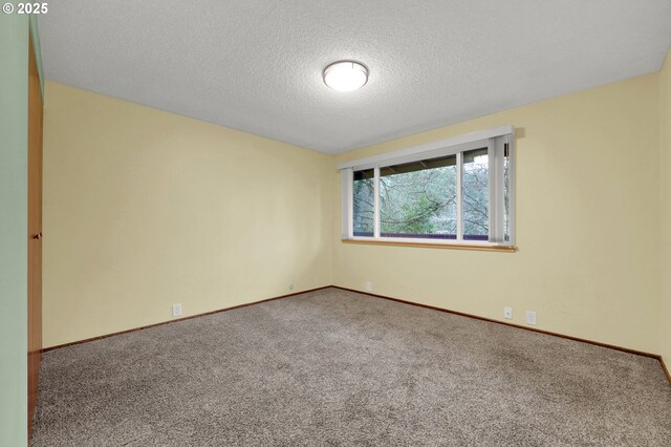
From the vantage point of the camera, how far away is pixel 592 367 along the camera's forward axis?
214 cm

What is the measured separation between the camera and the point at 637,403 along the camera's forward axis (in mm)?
1723

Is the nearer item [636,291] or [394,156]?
[636,291]

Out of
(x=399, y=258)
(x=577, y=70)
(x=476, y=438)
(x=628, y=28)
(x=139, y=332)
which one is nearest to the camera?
(x=476, y=438)

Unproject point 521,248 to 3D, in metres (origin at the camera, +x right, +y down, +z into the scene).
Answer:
(1.94, 0.26, 2.96)

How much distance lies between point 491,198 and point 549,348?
1.53 meters

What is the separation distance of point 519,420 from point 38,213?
126 inches

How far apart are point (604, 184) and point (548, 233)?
1.96 ft

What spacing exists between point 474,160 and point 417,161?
760 mm

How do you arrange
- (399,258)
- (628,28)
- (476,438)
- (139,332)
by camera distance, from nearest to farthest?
(476,438)
(628,28)
(139,332)
(399,258)

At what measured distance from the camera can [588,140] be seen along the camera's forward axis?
2592mm

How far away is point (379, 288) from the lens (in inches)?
168

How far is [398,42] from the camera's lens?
196cm

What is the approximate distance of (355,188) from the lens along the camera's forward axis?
4820mm

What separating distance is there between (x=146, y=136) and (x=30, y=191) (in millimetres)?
1776

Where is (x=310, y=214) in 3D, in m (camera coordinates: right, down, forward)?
(-0.41, -0.15, 4.68)

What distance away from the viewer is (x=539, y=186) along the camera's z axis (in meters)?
2.85

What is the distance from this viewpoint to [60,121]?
2.51 m

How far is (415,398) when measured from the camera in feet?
5.84

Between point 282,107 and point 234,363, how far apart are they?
2.48 metres

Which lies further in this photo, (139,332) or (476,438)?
(139,332)

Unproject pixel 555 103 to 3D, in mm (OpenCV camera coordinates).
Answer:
(2141, -1170, 2771)

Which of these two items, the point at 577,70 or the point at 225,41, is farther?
the point at 577,70
